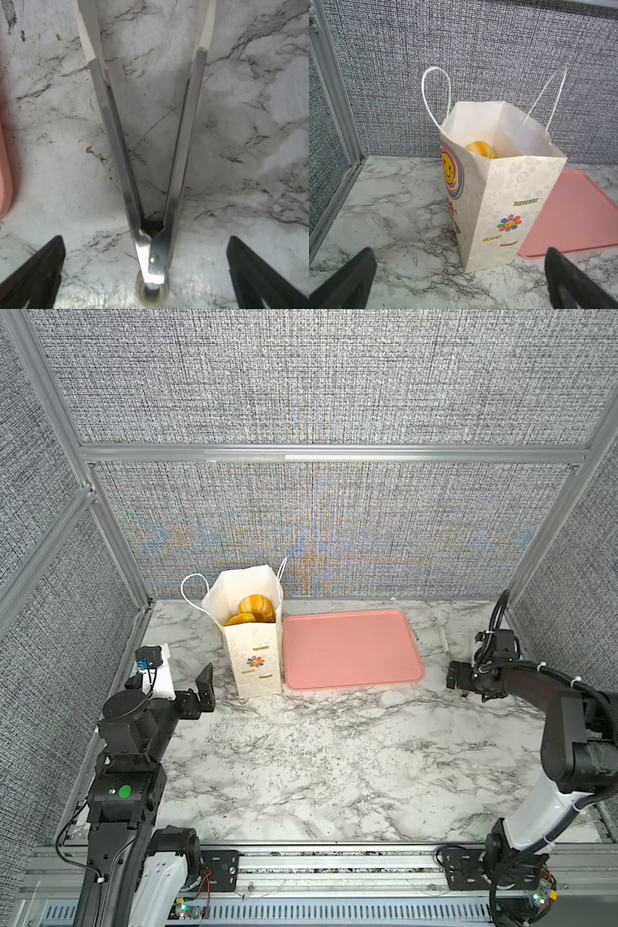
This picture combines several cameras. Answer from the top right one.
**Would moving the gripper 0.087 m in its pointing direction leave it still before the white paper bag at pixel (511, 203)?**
yep

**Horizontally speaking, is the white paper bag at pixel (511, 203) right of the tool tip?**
yep

